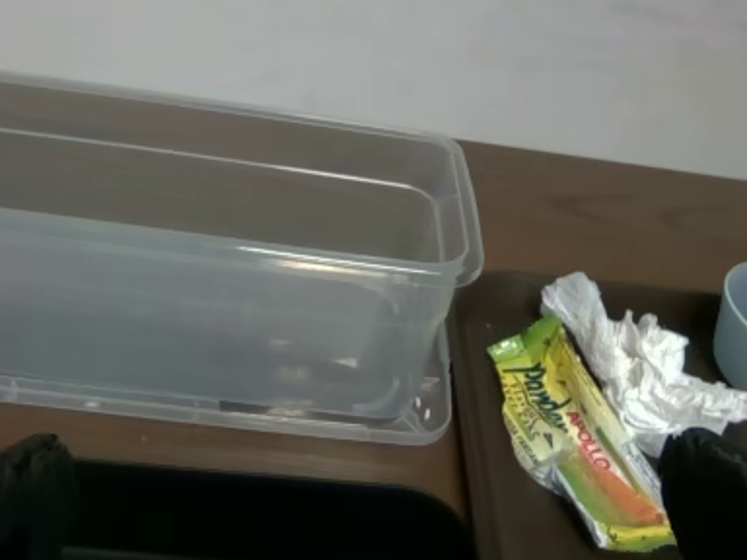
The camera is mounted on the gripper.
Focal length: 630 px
1. What's the z-distance of the snack wrapper at [578, 454] from the camera in m? Tell me briefly.
0.296m or so.
2. Is the gripper to the left of the white tissue in the image?
yes
3. Determine the left-right offset of the snack wrapper at [578, 454] from the fingertips. (Unit: m) Tell me briefly.
0.101m right, roughly.
